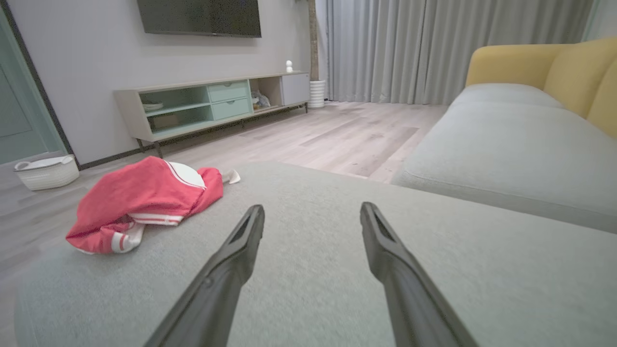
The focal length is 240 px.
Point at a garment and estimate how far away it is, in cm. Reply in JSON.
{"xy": [144, 200], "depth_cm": 32.3}
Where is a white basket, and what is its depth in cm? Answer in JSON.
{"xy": [46, 171], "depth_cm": 139.7}
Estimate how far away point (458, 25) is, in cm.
274.8
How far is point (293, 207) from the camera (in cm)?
35.6
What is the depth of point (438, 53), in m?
2.98
